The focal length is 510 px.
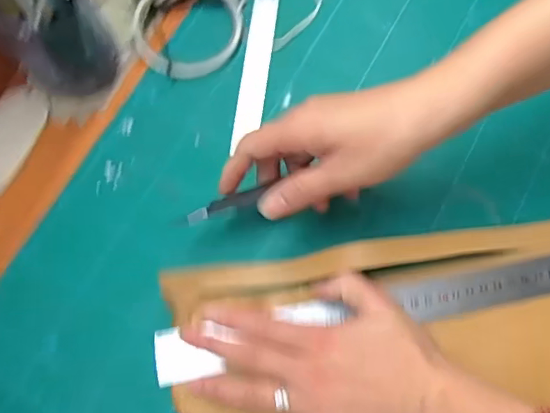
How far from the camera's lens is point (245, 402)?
322mm

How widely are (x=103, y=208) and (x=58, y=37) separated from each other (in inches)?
4.85

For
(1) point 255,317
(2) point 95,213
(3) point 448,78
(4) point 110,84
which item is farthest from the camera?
(4) point 110,84

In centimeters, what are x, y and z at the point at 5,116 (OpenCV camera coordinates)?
(-21.2, -7.0, 41.8)

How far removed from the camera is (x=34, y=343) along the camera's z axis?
362mm

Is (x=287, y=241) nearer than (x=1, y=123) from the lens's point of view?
Yes

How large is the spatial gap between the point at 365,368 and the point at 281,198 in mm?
117

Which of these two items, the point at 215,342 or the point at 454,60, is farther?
the point at 215,342

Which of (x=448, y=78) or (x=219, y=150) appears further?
(x=219, y=150)

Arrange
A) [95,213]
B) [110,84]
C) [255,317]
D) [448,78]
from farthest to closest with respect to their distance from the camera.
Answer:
[110,84] → [95,213] → [255,317] → [448,78]

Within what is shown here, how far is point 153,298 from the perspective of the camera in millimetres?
371

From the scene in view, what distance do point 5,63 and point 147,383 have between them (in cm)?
26.6

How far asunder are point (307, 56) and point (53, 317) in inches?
10.87

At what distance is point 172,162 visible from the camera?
0.401 m

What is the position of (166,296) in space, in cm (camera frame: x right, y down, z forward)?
(-7.5, 6.2, 35.6)

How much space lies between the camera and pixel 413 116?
0.907 ft

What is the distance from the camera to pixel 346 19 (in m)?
0.428

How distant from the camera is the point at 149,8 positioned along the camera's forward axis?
43.9cm

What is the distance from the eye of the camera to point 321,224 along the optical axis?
37.7cm

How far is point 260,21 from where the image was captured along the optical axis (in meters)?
0.426

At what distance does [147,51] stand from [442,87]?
253mm

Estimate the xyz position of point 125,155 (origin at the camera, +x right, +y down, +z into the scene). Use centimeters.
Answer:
(-11.6, -3.9, 40.4)

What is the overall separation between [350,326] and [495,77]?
0.171 m
